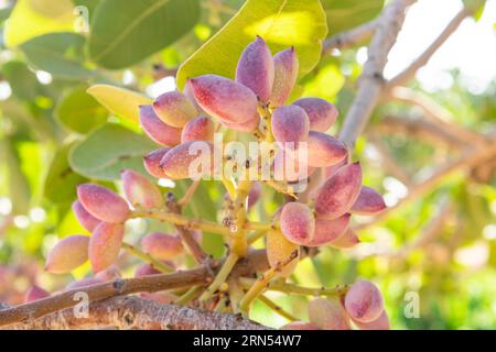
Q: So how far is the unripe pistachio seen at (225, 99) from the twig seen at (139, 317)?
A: The actual distance between the unripe pistachio seen at (225, 99) and the twig seen at (139, 317) is close to 0.070 m.
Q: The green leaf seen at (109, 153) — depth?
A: The green leaf seen at (109, 153) appears at a camera distance of 0.486 m.
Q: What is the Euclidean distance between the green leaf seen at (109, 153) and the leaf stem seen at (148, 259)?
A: The direct distance between the green leaf seen at (109, 153) and the leaf stem seen at (148, 259) works out to 0.102 m.
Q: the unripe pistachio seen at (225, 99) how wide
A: Width-wise, the unripe pistachio seen at (225, 99) comes in at 0.011 m.
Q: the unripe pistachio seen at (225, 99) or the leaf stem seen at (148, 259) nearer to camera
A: For the unripe pistachio seen at (225, 99) versus the leaf stem seen at (148, 259), closer to the camera is the unripe pistachio.
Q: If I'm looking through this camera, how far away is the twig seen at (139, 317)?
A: The z-distance from the camera to the twig seen at (139, 317) is 0.340 m.
